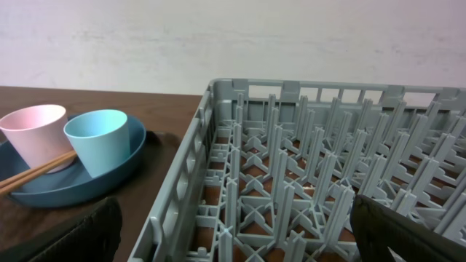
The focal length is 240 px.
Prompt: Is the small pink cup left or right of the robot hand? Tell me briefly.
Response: I'm going with left.

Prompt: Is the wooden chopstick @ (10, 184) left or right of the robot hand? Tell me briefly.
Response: I'm going with left.

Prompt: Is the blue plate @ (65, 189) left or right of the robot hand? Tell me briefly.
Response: I'm going with left.

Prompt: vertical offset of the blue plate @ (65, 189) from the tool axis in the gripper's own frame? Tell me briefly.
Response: You'd move 100 mm down.

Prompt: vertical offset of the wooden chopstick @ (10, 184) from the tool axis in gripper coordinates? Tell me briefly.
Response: Shift 94 mm down.

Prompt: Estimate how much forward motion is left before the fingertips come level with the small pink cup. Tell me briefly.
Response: 250 mm along the approach axis.

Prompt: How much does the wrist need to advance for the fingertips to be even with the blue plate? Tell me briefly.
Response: Approx. 140 mm.

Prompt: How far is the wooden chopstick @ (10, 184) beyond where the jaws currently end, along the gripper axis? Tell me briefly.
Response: Approx. 140 mm.

